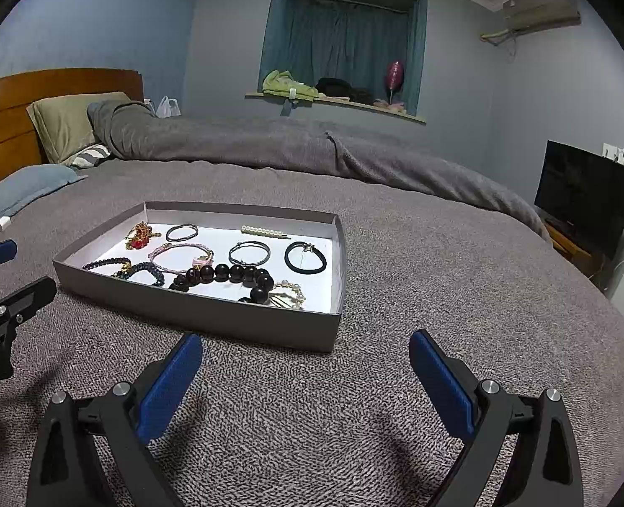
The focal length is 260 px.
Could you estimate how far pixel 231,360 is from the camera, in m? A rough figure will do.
0.15 metres.

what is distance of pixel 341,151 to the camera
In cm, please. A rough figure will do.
69 centimetres.

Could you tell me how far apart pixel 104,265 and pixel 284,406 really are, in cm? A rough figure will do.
26 centimetres.

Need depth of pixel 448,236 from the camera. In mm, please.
407 millimetres.

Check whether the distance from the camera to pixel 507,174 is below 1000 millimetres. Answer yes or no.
No.

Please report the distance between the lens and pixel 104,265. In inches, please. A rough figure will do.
9 inches.

